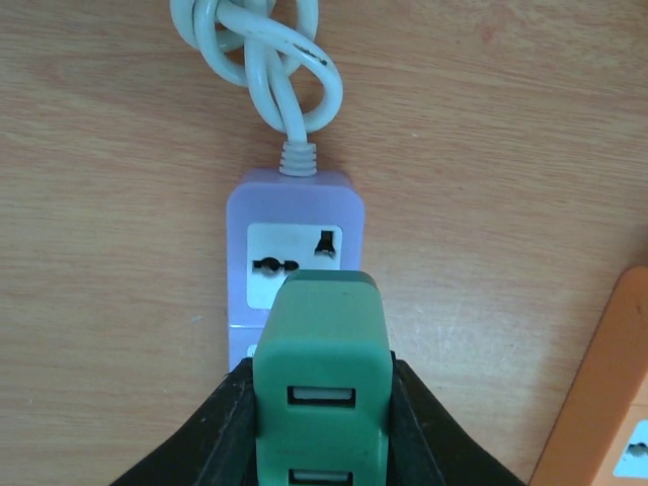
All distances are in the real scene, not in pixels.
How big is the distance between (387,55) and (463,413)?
182 mm

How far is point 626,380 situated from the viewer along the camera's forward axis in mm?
180

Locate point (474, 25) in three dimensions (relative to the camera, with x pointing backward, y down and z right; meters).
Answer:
(-0.151, -0.082, 0.059)

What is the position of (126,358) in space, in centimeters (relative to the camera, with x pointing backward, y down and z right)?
(-18.7, 5.7, -9.3)

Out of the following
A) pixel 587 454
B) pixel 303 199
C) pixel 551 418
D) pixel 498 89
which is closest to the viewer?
pixel 303 199

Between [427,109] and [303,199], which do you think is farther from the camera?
[427,109]

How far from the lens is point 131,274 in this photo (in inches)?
6.84

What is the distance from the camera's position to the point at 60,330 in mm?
180

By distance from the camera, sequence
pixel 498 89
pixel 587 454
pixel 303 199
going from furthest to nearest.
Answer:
pixel 587 454
pixel 498 89
pixel 303 199

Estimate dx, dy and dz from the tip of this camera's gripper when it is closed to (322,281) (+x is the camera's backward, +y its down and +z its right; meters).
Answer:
(-0.006, -0.023, 0.000)

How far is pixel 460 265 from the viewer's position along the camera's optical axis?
18.3 centimetres

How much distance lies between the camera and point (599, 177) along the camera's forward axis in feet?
0.57

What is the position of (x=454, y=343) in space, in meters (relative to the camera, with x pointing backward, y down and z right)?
(-0.196, 0.052, 0.066)

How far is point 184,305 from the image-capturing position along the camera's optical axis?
18.0cm

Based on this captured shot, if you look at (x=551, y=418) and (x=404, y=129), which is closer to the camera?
(x=404, y=129)

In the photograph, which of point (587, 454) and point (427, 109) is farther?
point (587, 454)

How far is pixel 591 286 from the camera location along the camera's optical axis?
19.1 cm

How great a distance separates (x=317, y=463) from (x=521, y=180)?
14.8 cm

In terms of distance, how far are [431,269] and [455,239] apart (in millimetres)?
17

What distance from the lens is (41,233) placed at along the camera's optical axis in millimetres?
166

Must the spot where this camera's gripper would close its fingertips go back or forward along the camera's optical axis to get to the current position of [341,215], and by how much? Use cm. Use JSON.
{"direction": "forward", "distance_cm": 4.5}

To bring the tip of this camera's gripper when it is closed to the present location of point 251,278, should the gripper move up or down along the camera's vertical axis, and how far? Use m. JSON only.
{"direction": "up", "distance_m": 0.020}

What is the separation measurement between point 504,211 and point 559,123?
4.2 cm

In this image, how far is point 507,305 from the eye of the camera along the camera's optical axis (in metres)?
0.19

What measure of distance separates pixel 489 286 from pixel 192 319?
0.459ft

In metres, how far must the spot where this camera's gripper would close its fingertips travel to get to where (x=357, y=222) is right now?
0.06

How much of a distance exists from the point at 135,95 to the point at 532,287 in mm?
193
